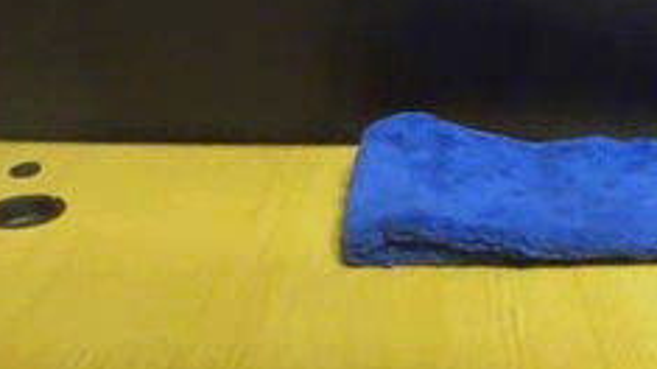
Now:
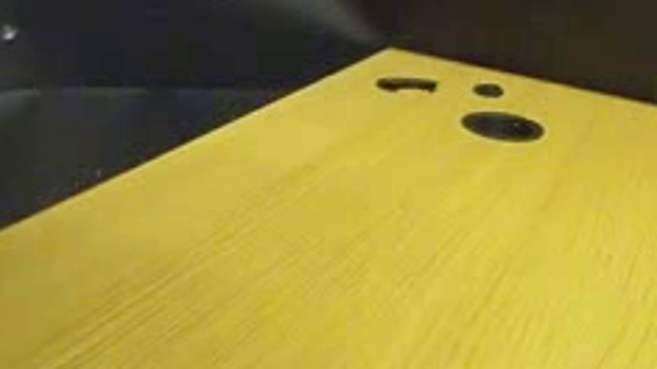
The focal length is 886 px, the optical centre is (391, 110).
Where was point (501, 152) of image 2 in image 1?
[20, 239]
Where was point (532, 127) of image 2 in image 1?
[56, 205]
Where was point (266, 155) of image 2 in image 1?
out of view
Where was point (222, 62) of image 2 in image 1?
out of view
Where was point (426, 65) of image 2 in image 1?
out of view
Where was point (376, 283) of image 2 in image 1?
out of view
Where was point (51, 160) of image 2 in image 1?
out of view
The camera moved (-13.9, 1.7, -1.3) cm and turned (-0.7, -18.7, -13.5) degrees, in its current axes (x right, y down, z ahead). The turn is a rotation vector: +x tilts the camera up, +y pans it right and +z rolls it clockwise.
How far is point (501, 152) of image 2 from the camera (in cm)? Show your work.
Match in image 1: (20, 239)
Lens distortion: too large to triangulate
Depth by eye ≈ 54.7 cm
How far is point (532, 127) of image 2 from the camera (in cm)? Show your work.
Match in image 1: (56, 205)
Lens distortion: too large to triangulate
Depth by eye ≈ 59.5 cm
